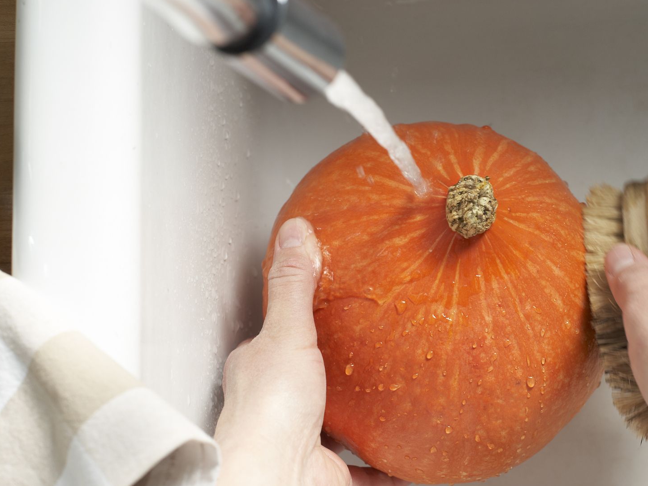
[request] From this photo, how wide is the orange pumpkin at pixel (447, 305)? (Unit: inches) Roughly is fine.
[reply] 7 inches wide.
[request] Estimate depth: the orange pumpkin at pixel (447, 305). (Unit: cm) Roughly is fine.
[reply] 46 centimeters.
